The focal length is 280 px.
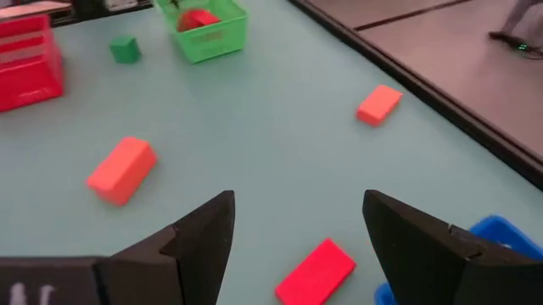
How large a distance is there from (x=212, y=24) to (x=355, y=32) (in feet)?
0.721

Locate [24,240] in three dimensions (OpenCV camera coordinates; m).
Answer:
(-0.219, 0.076, 0.240)

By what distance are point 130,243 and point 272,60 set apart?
1.004 ft

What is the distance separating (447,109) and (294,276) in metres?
0.265

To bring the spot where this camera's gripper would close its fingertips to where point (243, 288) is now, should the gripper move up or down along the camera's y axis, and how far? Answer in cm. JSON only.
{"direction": "down", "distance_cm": 8.6}

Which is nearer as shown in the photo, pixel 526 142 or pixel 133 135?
pixel 133 135

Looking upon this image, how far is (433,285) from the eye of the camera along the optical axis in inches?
2.65

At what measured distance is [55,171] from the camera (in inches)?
11.34

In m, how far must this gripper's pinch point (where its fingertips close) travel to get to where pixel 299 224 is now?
0.144

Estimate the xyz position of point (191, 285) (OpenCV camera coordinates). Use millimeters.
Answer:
(-19, 31, 65)

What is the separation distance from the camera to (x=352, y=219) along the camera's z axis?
0.810ft

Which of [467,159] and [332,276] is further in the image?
[467,159]

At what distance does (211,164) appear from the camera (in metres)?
0.291

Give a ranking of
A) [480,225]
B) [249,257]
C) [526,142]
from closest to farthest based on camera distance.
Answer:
[480,225] < [249,257] < [526,142]

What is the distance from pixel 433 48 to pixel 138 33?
82.76 inches

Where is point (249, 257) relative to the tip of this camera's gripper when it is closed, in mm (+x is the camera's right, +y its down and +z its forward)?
(-30, 68, 118)

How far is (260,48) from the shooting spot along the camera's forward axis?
436 mm

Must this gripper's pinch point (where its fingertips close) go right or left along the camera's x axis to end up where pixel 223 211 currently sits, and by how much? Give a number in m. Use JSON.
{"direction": "left", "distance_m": 0.026}

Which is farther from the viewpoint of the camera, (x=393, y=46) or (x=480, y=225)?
(x=393, y=46)

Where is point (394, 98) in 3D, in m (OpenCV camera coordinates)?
(0.147, -0.066, 0.333)

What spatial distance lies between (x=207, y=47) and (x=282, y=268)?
0.320m

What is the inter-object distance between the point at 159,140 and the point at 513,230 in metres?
0.325

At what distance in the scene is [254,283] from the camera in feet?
0.700

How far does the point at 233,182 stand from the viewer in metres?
0.276

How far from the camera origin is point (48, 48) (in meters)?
0.355

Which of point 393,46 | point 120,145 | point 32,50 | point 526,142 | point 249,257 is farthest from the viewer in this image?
point 393,46

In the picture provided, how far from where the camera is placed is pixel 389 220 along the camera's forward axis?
0.087 metres
